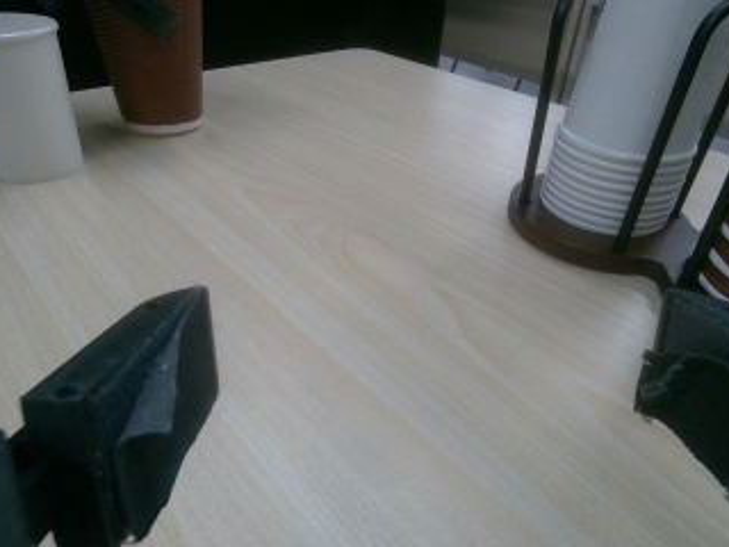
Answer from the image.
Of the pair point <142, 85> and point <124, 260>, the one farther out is point <142, 85>.
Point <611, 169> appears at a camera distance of 254 mm.
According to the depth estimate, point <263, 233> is 290 mm from the camera.
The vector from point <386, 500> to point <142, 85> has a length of 349 mm.
